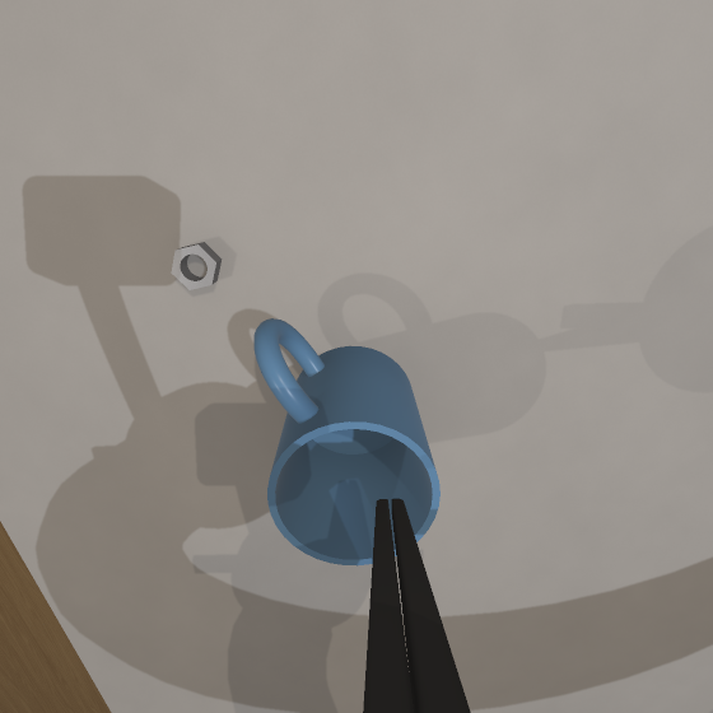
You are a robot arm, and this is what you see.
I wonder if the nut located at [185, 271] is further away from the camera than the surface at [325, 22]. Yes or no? yes
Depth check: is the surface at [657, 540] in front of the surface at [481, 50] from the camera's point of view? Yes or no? no
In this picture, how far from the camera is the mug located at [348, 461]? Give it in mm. roughly 255 millimeters
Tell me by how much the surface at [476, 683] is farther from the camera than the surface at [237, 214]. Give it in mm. roughly 114 millimeters
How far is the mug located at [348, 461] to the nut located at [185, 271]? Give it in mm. roughly 128 millimeters
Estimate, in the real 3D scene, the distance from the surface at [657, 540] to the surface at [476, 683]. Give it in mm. roughly 162 millimeters
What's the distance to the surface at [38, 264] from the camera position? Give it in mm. roughly 227 millimeters
